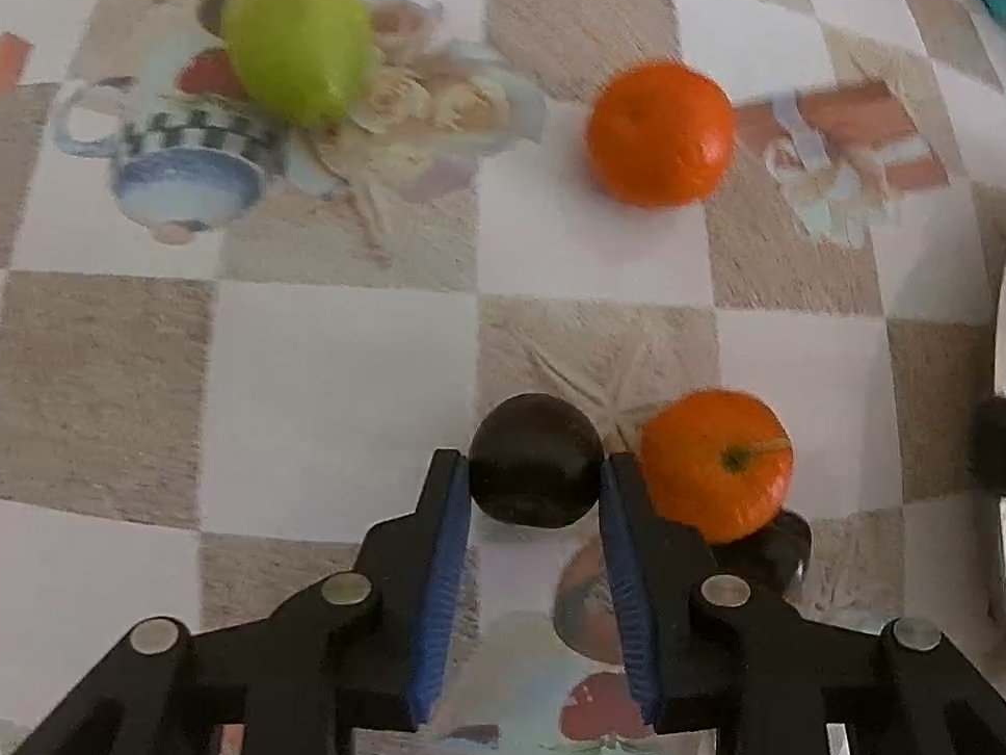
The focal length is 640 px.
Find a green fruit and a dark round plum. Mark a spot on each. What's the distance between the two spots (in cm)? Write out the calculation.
Green fruit: pixel (293, 17), depth ≈ 13.5 cm
Dark round plum: pixel (535, 452), depth ≈ 12.3 cm
Gap in the image plane ≈ 11.4 cm
Depth gap = 13.5 − 12.3 = 1.2 cm
Distance = √(gap in the image plane² + depth gap²) = √(11.4² + 1.2²) = 11.5 cm
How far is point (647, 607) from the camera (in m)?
0.079
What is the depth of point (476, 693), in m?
0.130
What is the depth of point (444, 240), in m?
0.162
